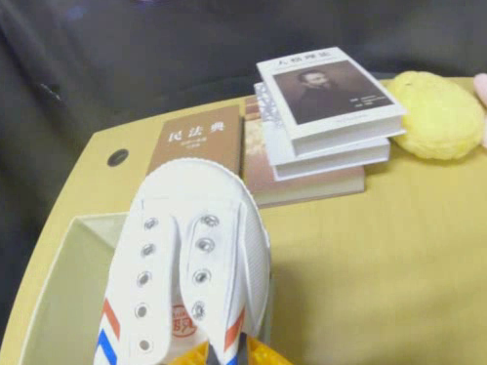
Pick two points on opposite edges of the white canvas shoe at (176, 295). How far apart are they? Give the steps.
True size ≈ 8.3 cm
Endpoints: (107, 283), (269, 311)
Size in the image = √((269 − 107)² + (311 − 283)²) = 164 px
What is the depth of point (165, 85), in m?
0.799
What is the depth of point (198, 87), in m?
0.794
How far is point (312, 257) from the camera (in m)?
0.410
